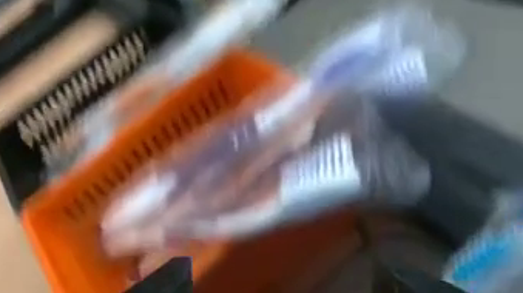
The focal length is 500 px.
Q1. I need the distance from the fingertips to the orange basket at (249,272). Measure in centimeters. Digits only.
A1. 10.1

